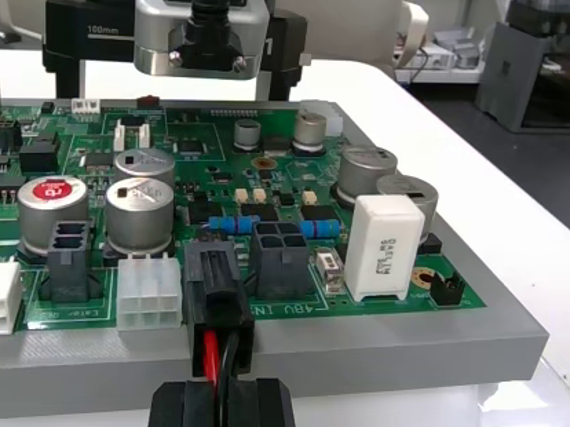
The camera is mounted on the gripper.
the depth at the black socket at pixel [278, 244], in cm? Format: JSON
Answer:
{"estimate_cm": 13.1}
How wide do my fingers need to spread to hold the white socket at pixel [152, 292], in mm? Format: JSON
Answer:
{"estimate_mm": 14}
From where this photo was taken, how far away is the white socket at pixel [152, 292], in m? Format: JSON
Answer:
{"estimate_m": 0.117}
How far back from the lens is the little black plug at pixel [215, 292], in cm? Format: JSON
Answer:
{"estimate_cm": 11.5}
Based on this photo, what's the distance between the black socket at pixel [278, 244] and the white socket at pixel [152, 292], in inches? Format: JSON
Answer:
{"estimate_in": 1.3}
